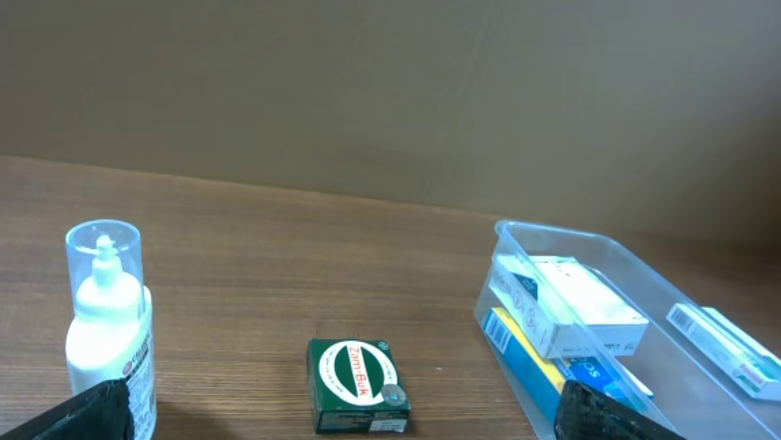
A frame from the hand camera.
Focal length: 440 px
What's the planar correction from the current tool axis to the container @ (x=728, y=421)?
Right by 26.8 centimeters, down by 17.4 centimeters
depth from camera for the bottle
Approximately 19.5 centimeters
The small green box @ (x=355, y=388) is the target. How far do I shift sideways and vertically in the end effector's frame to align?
Right by 0.5 centimeters, down by 14.2 centimeters
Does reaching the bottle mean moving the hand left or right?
Left
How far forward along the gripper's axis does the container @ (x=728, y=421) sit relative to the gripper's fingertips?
Approximately 15.2 centimeters
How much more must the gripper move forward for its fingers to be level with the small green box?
Approximately 15.1 centimeters
